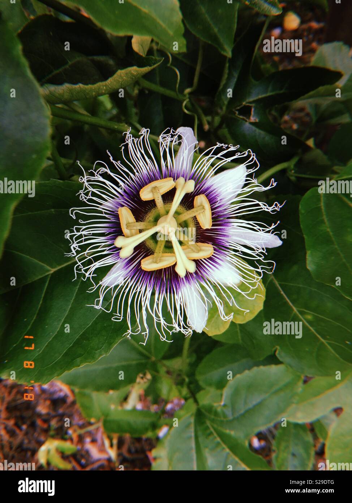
The distance between the lens and the white petal at (254, 238) is six inches.
The depth at the flower center is six inches.
The nearer to the camera, of the purple corona ring and pixel (206, 138), is the purple corona ring.
Pixel (49, 280) appears at a camera distance of six inches.
